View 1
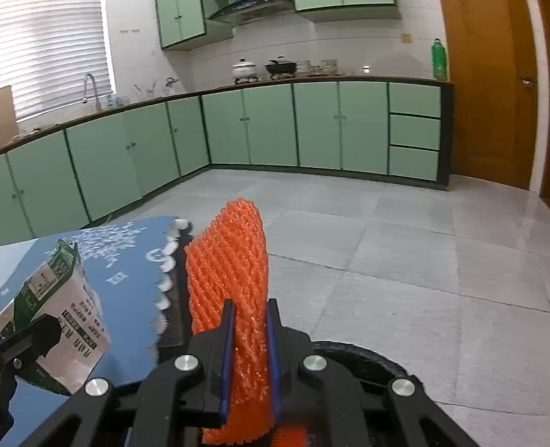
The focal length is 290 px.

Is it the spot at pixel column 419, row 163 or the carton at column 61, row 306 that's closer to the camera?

the carton at column 61, row 306

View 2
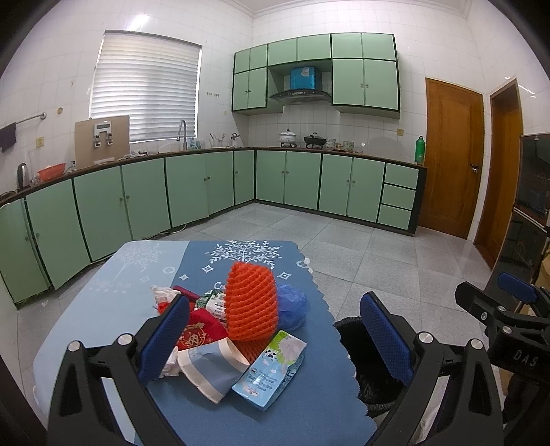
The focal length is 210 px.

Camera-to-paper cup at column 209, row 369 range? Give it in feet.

0.7ft

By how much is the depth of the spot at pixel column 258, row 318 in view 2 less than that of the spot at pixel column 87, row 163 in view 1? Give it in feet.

4.3ft

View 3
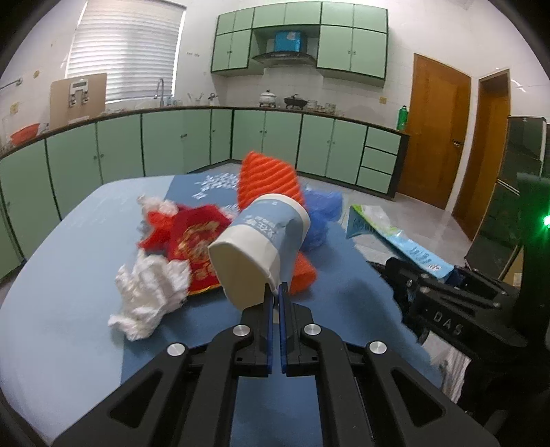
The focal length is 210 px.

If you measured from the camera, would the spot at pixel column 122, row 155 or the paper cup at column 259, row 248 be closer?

the paper cup at column 259, row 248

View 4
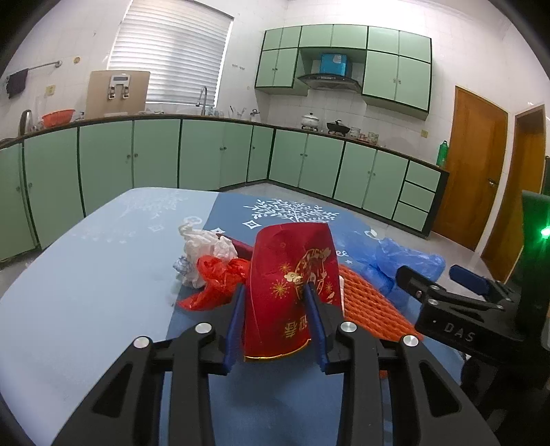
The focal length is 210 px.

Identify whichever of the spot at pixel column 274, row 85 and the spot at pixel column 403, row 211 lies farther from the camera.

the spot at pixel column 274, row 85

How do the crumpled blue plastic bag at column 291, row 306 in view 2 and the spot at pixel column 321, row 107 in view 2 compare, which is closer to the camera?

the crumpled blue plastic bag at column 291, row 306 in view 2

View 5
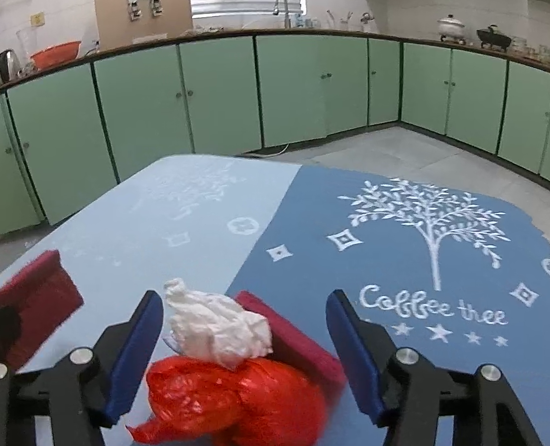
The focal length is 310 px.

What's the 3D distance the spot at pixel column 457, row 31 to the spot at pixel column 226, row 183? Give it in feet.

8.0ft

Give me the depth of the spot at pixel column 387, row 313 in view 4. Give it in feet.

0.5ft

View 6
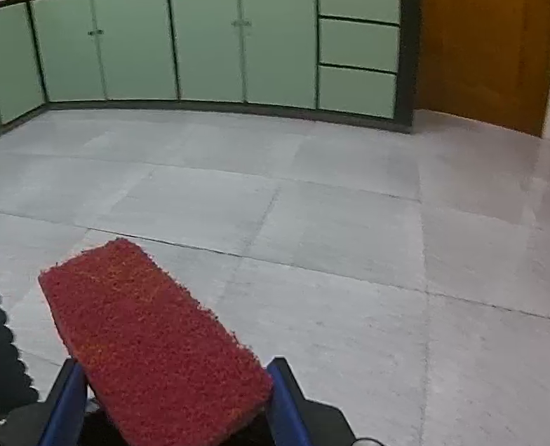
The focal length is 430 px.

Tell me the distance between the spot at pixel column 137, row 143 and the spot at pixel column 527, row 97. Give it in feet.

7.2ft

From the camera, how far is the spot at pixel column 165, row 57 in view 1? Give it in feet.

8.3ft

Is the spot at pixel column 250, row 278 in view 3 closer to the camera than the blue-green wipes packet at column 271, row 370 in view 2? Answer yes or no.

yes

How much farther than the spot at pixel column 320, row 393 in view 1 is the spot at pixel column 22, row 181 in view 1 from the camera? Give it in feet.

3.7ft

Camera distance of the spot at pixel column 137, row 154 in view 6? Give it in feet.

5.6ft

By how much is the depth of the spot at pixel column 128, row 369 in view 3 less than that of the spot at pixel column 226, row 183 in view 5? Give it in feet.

0.9ft

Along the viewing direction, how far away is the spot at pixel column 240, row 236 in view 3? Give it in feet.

0.4ft

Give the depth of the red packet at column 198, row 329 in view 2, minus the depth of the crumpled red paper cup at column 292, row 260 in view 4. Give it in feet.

0.4ft

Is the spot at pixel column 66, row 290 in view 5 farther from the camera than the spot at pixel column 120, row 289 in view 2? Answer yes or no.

no

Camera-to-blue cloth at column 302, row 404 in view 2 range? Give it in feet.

0.7ft

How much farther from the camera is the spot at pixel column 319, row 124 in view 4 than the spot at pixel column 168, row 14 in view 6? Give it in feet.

2.1ft

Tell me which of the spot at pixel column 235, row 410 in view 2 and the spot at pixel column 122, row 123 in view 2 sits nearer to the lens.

the spot at pixel column 235, row 410 in view 2

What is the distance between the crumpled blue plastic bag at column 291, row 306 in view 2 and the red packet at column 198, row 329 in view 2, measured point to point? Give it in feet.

0.4ft

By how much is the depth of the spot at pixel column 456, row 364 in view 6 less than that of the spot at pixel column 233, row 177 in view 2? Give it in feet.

5.2ft

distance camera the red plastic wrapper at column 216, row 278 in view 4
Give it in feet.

0.5ft

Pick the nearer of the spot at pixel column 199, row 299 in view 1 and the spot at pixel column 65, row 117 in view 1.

the spot at pixel column 199, row 299 in view 1

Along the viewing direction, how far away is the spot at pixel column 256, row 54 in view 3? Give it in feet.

6.6ft

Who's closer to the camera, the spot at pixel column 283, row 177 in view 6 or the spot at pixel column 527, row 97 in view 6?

the spot at pixel column 283, row 177 in view 6

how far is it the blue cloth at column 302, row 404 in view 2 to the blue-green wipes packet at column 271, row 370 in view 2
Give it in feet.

0.2ft

